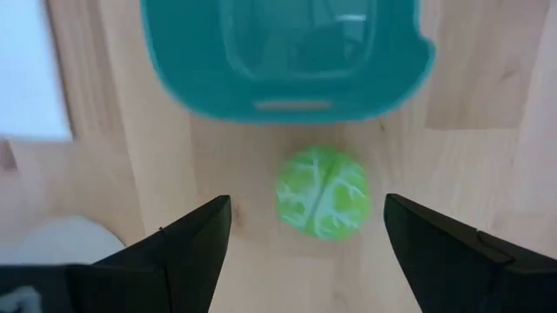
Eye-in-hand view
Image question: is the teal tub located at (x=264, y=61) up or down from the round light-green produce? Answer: up
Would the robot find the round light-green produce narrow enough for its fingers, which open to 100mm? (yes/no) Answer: yes
